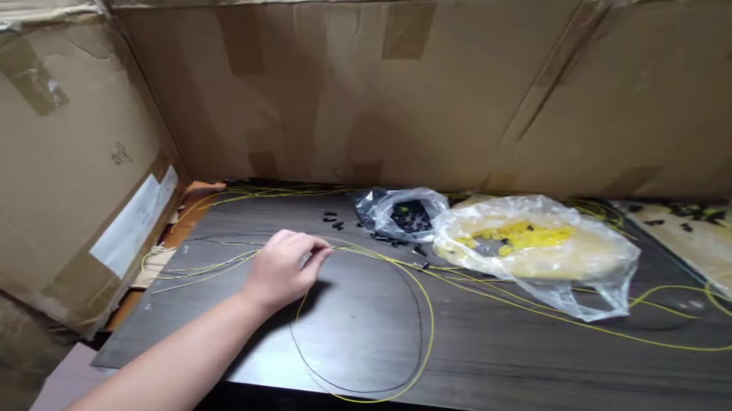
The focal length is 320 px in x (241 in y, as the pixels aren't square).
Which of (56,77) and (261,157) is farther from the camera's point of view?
(261,157)

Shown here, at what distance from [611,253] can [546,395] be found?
289 millimetres

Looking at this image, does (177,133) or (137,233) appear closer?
(137,233)

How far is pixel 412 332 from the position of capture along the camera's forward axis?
391mm

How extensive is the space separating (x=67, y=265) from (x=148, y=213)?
0.180 metres

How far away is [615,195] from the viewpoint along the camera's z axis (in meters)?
0.717

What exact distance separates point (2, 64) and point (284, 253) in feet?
1.157

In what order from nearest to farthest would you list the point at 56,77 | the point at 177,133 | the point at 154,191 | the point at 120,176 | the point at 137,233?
the point at 56,77
the point at 120,176
the point at 137,233
the point at 154,191
the point at 177,133

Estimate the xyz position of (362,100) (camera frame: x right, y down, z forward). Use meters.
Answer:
(-0.011, -0.222, 0.521)

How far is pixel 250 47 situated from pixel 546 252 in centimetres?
57.7

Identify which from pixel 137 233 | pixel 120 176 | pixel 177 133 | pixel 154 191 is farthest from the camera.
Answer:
pixel 177 133

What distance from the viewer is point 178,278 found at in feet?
1.340

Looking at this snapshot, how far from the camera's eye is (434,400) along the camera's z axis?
0.325 metres

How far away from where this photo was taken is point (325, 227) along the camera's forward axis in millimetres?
547

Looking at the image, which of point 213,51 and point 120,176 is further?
point 213,51

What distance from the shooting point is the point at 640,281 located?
0.571 meters

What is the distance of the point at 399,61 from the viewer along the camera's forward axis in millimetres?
471

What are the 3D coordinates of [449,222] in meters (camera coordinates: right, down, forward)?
(0.129, 0.037, 0.553)

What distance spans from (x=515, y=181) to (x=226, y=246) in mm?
547

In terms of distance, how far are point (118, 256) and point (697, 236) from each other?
89.0 centimetres

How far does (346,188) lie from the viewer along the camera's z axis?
0.666 metres

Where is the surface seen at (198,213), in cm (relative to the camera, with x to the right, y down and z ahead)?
(-33.1, 2.1, 57.3)

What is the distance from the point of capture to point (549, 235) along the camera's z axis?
0.580 m
